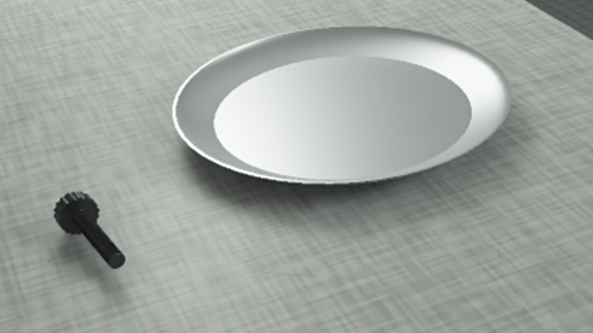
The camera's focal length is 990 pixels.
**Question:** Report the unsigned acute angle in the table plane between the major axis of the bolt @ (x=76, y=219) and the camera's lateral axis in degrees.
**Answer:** ~58°

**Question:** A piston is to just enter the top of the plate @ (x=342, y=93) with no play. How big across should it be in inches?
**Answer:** ~7.0 in

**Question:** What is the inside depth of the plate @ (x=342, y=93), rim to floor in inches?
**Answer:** ~0.4 in

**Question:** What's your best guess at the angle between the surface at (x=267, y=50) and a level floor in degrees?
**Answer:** ~30°

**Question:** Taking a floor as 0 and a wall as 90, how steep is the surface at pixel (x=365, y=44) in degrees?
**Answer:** ~25°

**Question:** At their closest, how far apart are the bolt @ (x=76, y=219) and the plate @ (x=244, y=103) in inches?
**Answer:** ~2.2 in

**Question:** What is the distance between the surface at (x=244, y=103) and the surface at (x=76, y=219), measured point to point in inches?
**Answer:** ~5.4 in

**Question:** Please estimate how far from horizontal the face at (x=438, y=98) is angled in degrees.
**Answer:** ~0°

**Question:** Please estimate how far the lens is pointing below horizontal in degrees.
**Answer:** ~31°

